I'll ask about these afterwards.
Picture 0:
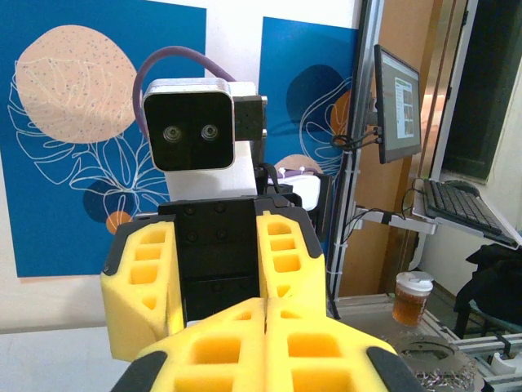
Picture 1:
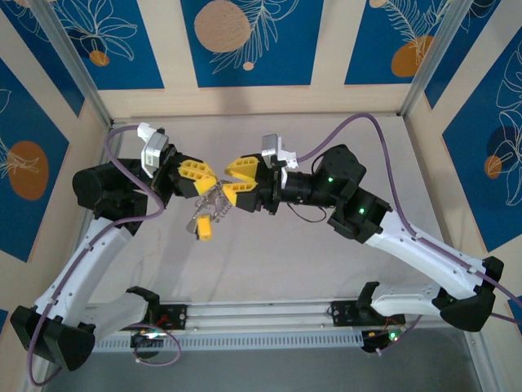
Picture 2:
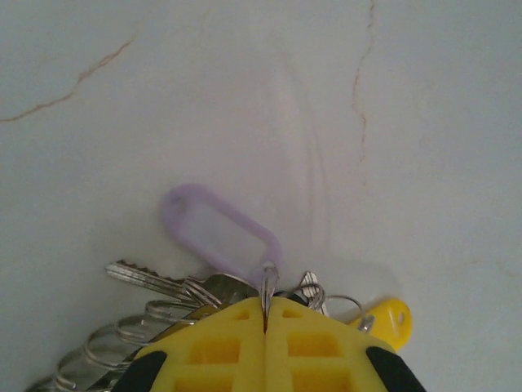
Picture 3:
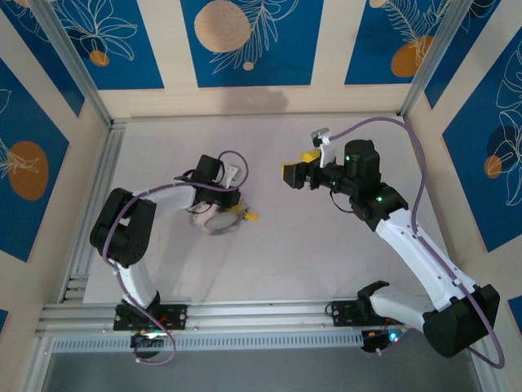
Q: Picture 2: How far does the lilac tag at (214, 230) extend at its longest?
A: Approx. 4.7 cm
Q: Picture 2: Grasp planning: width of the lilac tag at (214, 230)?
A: Approx. 2.3 cm
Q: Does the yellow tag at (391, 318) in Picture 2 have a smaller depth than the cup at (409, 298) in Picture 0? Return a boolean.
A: True
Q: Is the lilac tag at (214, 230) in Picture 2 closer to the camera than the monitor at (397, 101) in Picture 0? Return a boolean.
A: True
